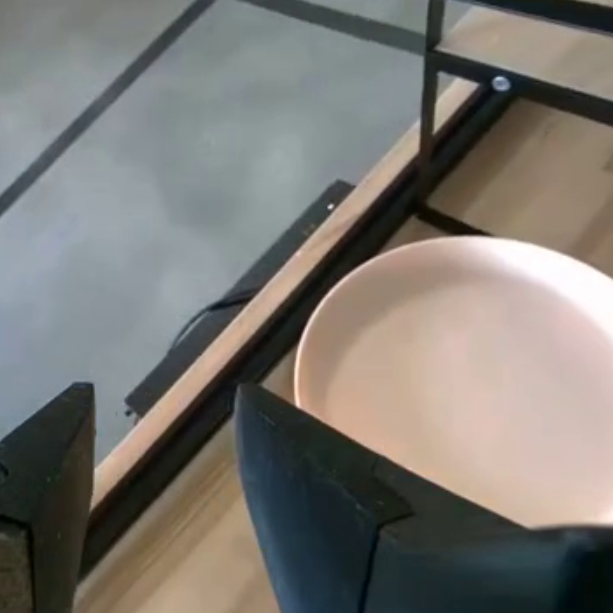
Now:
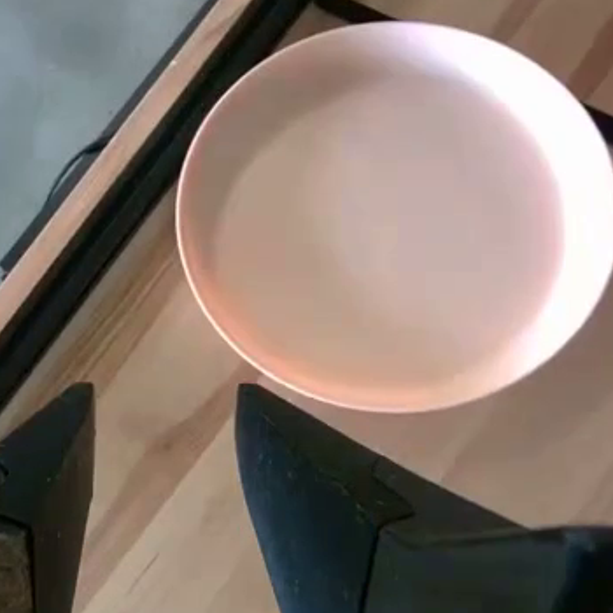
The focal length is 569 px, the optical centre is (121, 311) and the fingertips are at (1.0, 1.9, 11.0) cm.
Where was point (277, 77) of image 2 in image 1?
[387, 272]
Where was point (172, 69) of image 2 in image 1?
[297, 257]
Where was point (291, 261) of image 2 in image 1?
[395, 421]
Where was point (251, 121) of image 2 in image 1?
[364, 304]
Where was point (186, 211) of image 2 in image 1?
[304, 370]
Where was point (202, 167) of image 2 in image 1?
[319, 336]
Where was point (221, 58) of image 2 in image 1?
[338, 253]
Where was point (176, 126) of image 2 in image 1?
[298, 302]
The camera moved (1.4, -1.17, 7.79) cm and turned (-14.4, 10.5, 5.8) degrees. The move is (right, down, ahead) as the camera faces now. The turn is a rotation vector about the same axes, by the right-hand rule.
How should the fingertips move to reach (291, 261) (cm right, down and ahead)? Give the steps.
In image 1: (395, 421)
Lens distortion: small, but the shift is too small to rely on once the turn is undone
Depth ≈ 28.2 cm
Right of the camera = (x − centre x) × depth / focal length = (291 − 121) × 28.2 / 569 = 8.4 cm
Down from the camera = (y − centre y) × depth / focal length = (261 − 311) × 28.2 / 569 = -2.5 cm
From the fingertips = (right, down, depth) − fingertips = (8.4, -2.5, 28.2) − (1.0, 1.9, 11.0) = (7.4, -4.4, 17.2) cm
Would closing now pinch that exact spot? no
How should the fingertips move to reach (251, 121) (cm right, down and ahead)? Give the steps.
In image 1: (364, 304)
Lens distortion: small
Without the rotation = (364, 304) rotated by (14.4, -10.5, -5.8) degrees = (246, 143)
Parallax in y = 143 − 121 = 22 px
Pixels from centre = 143 − 311 = -168 px
Depth = (focal length × move down − pixels from centre × move ahead) / parallax = (569 × (-1.17) − (-168) × 7.79) / 22 = (-665.73 − (-1308.72)) / 22 = 642.99 / 22 = 29.2 cm
Right of the camera = (x − centre x) × depth / focal length = (251 − 121) × 29.2 / 569 = 6.7 cm
Down from the camera = (y − centre y) × depth / focal length = (121 − 311) × 29.2 / 569 = -9.8 cm
From the fingertips = (right, down, depth) − fingertips = (6.7, -9.8, 29.2) − (1.0, 1.9, 11.0) = (5.7, -11.7, 18.2) cm
Would closing now pinch that exact spot? no
